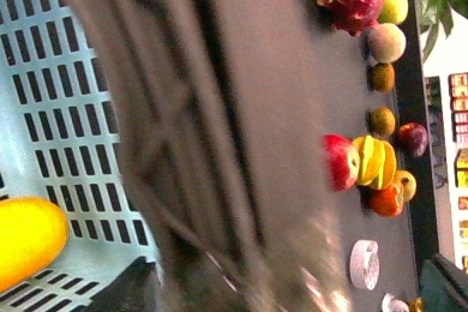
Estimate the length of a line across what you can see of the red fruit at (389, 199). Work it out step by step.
Actual size ≈ 7.2 cm
Opposite edges: (369, 199), (402, 199)
Apparent size = 402 - 369 = 33 px
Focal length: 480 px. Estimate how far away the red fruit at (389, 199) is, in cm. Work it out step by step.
Depth = focal length * actual size / apparent size = 480 * 7.2 / 33 = 104.7 cm
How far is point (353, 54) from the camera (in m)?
1.00
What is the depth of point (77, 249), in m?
0.36
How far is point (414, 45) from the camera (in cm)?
117.2
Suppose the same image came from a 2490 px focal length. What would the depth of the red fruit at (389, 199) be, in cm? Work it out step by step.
Depth = focal length * actual size / apparent size = 2490 * 7.2 / 33 = 543.3 cm
